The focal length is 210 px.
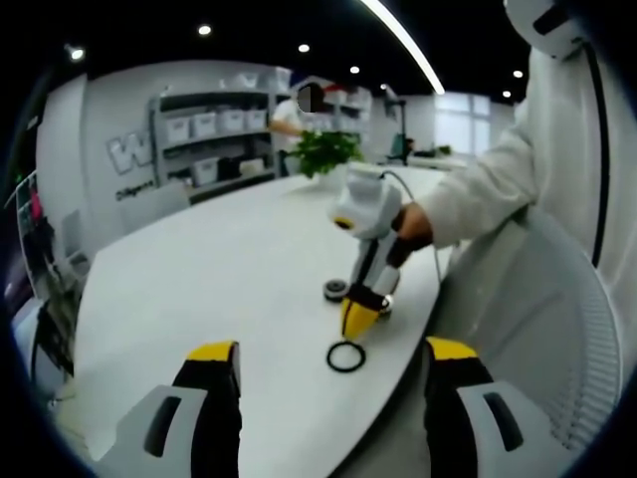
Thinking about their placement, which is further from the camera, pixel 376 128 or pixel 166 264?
pixel 376 128

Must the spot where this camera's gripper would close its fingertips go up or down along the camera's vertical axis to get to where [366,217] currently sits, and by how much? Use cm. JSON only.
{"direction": "up", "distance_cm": 8.7}

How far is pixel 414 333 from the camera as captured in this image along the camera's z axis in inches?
10.02

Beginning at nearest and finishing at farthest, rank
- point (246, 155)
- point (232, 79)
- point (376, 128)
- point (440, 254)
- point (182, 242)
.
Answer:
point (440, 254)
point (182, 242)
point (232, 79)
point (246, 155)
point (376, 128)

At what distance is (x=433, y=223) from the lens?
0.800 feet

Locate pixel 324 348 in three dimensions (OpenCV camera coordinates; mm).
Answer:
(-2, 131, 247)

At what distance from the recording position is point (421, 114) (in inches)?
163.77

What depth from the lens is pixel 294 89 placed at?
9.442ft

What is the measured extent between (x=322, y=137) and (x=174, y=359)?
97.0cm

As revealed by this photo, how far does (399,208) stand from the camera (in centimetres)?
23.5

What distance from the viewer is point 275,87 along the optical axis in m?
2.157

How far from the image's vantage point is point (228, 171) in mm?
2188

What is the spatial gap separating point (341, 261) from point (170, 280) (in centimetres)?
39.6

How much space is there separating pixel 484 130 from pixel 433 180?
4.251 metres

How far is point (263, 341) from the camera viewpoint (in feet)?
0.845

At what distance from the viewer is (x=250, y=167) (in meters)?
2.494

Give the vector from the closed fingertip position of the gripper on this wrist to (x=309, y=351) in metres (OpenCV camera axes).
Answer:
(-0.026, 0.076, 0.128)

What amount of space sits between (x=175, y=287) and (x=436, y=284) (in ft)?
1.709

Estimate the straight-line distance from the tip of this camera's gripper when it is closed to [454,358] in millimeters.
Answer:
69

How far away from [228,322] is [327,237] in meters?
0.326

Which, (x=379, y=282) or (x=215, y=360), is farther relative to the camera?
(x=379, y=282)

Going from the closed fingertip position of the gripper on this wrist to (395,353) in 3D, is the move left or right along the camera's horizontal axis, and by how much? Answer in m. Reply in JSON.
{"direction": "right", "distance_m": 0.082}

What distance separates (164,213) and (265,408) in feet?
4.068

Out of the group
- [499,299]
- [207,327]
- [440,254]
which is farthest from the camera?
[440,254]

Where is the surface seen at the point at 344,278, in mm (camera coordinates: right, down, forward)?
(33, 61, 379)

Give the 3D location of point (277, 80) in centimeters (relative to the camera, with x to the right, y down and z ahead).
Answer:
(-65.8, -217.7, 211.5)
